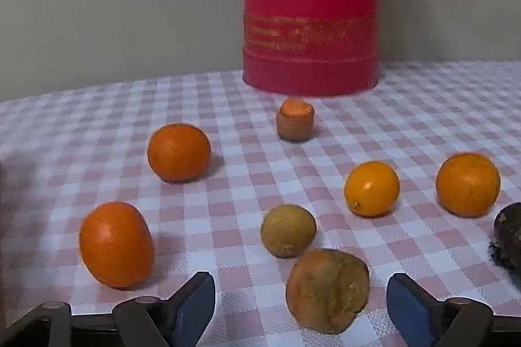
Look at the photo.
[request] How wide is the small brownish fruit at (287, 227) where the fingers would close on it?
[reply] 26 mm
[request] Find the distance between the mottled brown-orange fruit at (327, 287) and the camera.
[reply] 156 mm
